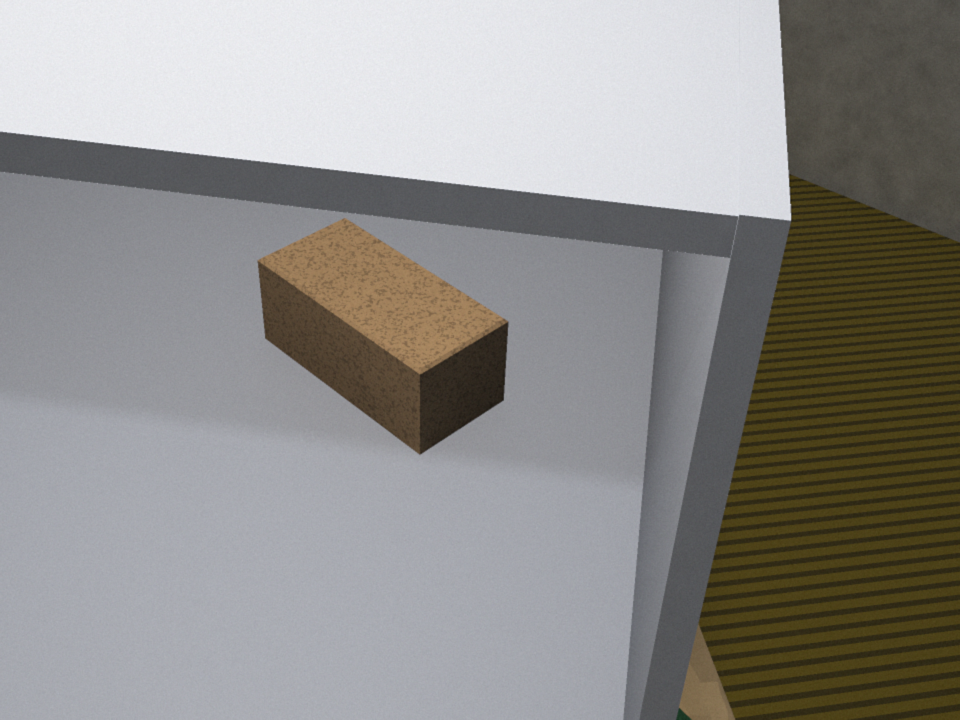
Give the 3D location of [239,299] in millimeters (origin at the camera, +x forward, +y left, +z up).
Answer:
(345, 67, 17)

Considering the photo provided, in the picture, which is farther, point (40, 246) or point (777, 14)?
point (40, 246)

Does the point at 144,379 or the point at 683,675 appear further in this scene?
the point at 144,379

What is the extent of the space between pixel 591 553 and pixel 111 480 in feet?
0.370

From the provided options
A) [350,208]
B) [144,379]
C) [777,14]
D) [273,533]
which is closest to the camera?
[350,208]

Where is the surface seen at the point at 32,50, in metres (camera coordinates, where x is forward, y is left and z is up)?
(0.160, 0.058, 0.040)

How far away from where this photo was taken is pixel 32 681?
247 millimetres

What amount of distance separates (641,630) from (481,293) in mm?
149

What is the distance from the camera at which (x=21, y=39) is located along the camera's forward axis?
0.531 feet

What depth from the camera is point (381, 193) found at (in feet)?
0.462

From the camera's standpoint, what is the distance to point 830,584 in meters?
2.143

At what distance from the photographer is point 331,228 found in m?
0.326

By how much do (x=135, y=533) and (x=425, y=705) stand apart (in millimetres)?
79

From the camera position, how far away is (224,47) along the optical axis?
0.162 metres

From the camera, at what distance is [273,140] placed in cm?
14.4

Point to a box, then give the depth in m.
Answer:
[384, 333], 0.293 m

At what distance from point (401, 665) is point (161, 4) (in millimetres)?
141

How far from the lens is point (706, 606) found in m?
2.097
